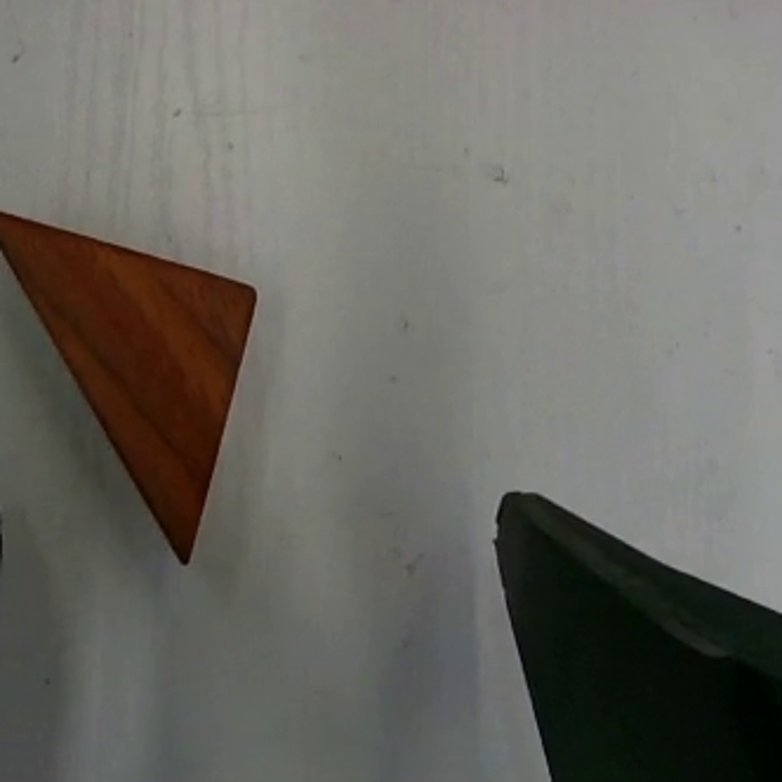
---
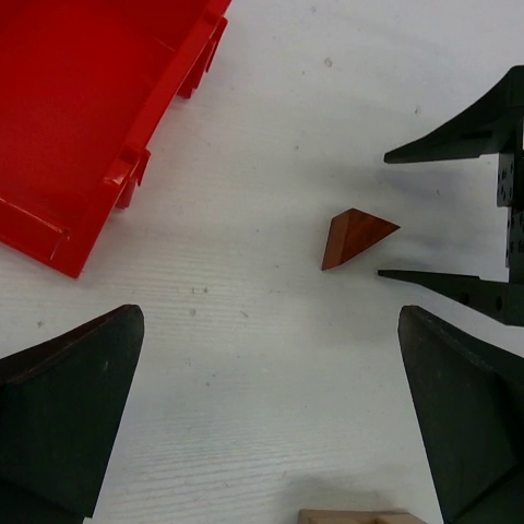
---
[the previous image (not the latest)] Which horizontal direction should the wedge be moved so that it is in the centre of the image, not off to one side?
right
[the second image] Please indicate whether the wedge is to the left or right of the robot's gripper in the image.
right
